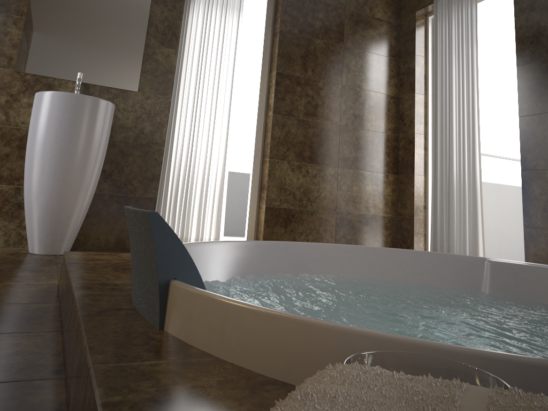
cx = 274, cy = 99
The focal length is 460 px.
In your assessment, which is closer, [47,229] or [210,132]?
[47,229]

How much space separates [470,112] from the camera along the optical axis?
11.3 feet

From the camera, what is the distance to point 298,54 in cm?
387

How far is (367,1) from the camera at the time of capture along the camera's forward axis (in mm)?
4293

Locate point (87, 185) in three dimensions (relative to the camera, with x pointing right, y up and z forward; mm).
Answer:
(-1076, -498, 2668)

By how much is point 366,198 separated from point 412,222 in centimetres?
41

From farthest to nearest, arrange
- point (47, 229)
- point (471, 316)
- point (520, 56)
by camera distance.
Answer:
point (520, 56)
point (47, 229)
point (471, 316)

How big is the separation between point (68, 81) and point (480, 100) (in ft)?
10.9

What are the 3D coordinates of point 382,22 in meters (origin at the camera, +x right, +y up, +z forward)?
(1.01, 0.71, 4.33)

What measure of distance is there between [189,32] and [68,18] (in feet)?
2.72

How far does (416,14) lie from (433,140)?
4.06ft

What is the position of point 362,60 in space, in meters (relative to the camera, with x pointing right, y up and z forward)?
(0.79, 0.34, 4.14)

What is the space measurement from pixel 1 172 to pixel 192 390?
271 cm

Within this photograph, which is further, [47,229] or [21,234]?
[21,234]

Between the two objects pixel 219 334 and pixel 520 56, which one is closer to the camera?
pixel 219 334

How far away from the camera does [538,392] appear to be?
0.52 m

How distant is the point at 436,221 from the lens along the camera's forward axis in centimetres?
354

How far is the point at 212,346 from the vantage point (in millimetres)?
733

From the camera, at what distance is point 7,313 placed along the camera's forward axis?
4.35ft

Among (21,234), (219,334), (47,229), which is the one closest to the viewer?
(219,334)

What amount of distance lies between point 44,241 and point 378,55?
9.94ft

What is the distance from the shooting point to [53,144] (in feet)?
8.44

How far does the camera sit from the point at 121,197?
3.08m
